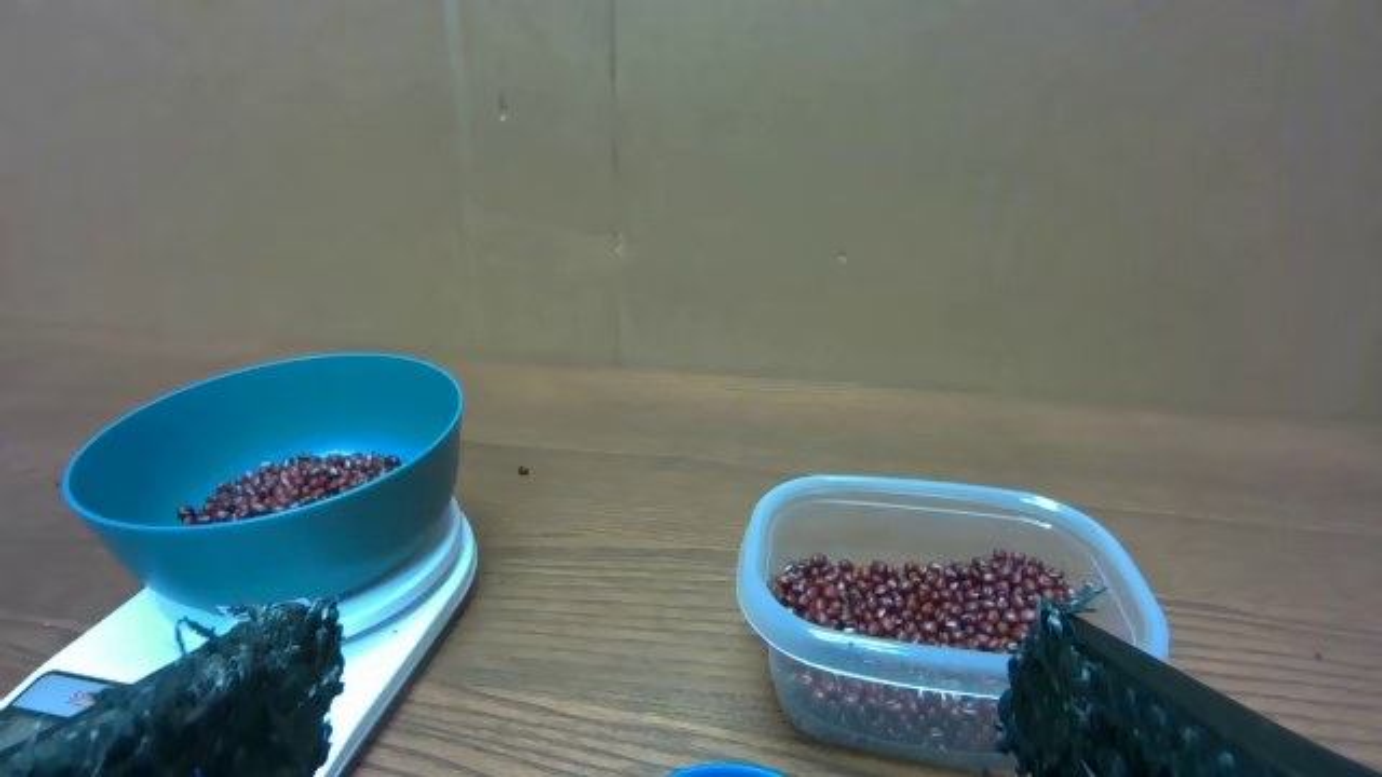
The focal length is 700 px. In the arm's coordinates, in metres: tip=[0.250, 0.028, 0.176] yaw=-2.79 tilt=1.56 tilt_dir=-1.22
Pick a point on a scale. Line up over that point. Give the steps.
Scale: at (396, 616)
Spot straight below the gripper: below the image
Error right in the image ≈ -0.134 m
Error up in the image ≈ 0.174 m
Image right, in the arm's axes = (cos(yaw), sin(yaw)) = (cos(-2.79), sin(-2.79)) = (-0.939, -0.344)
Image up, in the arm's axes = (-sin(yaw), cos(yaw)) = (0.344, -0.939)
Move = error right × image right + error up × image up = -0.134 × (-0.939, -0.344) + 0.174 × (0.344, -0.939) = (0.186, -0.117) m
New position = tip + move = (0.250, 0.028) + (0.186, -0.117) = (0.436, -0.089) m
Distance to move = √(0.186² + (-0.117)²) = 0.220 m
Lined up to begin with (within 0.02 m)? 0.220 ≥ 0.02, so no
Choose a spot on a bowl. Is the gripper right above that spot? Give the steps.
Bowl: at (337, 402)
Spot straight below the gripper: below the image
Error right in the image ≈ -0.207 m
Error up in the image ≈ 0.293 m
Image right, in the arm's axes = (cos(yaw), sin(yaw)) = (cos(-2.79), sin(-2.79)) = (-0.939, -0.344)
Image up, in the arm's axes = (-sin(yaw), cos(yaw)) = (0.344, -0.939)
Move = error right × image right + error up × image up = -0.207 × (-0.939, -0.344) + 0.293 × (0.344, -0.939) = (0.295, -0.204) m
New position = tip + move = (0.250, 0.028) + (0.295, -0.204) = (0.545, -0.176) m
Distance to move = √(0.295² + (-0.204)²) = 0.359 m
Lined up (within 0.02 m)? 0.359 ≥ 0.02, so no
